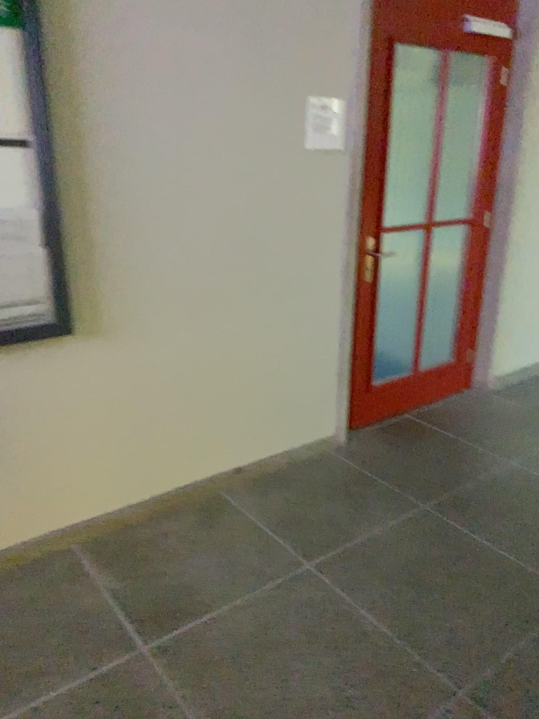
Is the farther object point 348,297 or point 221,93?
point 348,297

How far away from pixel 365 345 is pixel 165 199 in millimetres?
1470

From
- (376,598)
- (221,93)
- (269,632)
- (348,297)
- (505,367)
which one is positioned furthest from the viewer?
(505,367)

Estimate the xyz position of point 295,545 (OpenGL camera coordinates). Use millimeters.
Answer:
(105, -769, -2365)

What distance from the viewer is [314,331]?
2.95 metres

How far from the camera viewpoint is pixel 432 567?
2.25 metres

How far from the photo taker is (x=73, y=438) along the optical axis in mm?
2291

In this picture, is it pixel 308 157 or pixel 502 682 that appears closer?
pixel 502 682

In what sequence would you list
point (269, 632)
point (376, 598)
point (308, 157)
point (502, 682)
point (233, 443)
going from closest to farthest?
point (502, 682)
point (269, 632)
point (376, 598)
point (308, 157)
point (233, 443)

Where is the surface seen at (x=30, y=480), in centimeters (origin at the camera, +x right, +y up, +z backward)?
(-89, -48, -223)

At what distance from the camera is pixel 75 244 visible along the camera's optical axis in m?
2.09

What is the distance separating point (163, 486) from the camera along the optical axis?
2.61 meters

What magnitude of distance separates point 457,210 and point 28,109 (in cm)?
277

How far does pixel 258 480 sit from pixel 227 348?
66 cm

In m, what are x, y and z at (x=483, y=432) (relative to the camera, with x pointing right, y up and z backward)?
(1.20, -0.45, -3.32)

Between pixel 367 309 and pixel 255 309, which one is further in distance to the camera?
pixel 367 309

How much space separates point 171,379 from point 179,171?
84 centimetres

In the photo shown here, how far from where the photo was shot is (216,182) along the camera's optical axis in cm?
237

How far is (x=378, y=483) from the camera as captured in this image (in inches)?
111

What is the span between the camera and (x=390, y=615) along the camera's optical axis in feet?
6.61

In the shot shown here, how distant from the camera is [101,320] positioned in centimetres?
223

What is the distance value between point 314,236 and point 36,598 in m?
1.87

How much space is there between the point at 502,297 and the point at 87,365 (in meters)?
2.59
